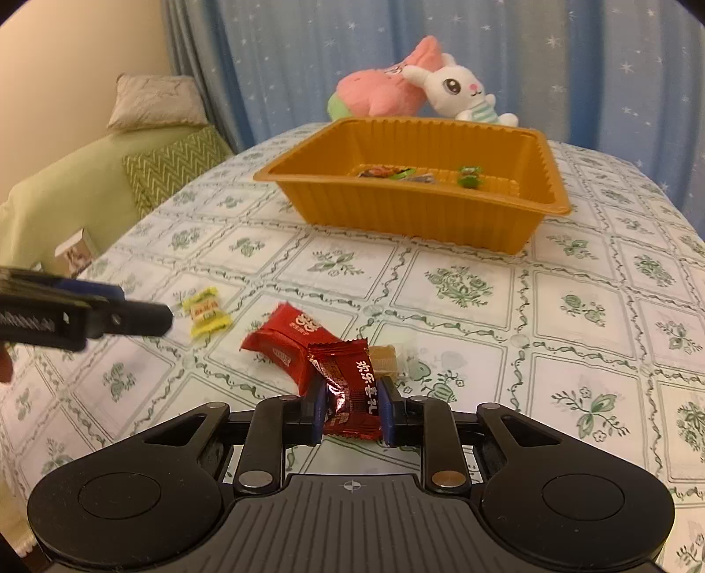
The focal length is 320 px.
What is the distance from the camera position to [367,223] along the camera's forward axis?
11.65 inches

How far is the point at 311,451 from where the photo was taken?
6.12 inches

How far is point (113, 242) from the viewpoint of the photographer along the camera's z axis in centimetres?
103.2

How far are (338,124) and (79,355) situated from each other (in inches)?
15.77

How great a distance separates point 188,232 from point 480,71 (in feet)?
2.426

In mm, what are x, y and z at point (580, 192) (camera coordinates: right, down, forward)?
(300, -147, 336)

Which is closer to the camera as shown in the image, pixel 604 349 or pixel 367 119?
pixel 604 349

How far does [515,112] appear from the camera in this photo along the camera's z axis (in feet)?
1.942

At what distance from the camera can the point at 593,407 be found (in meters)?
0.145

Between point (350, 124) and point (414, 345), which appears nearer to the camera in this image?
point (414, 345)

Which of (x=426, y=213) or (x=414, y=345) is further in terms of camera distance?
(x=426, y=213)

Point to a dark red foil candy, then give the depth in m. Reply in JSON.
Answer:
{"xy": [350, 388], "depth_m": 0.135}

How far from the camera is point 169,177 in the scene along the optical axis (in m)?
1.025

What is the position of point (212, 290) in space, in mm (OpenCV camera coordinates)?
(-116, -12, 259)

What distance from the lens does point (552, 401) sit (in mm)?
155

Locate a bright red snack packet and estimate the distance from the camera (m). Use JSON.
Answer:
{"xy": [287, 344], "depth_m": 0.181}

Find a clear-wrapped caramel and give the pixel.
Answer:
[386,357]

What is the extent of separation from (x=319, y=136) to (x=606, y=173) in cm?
47.3

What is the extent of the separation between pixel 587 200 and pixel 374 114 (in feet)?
1.014

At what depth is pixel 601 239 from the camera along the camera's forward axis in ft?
0.856
